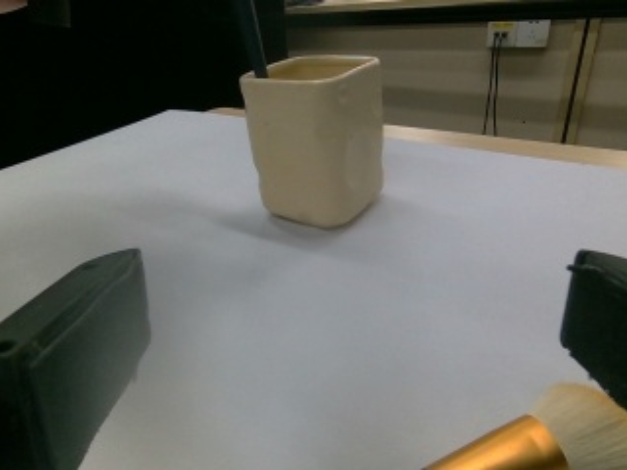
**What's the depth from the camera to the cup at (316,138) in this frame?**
27.5 centimeters

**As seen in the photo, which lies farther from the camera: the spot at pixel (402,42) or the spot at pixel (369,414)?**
The spot at pixel (402,42)

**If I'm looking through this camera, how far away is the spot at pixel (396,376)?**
19.8 centimeters

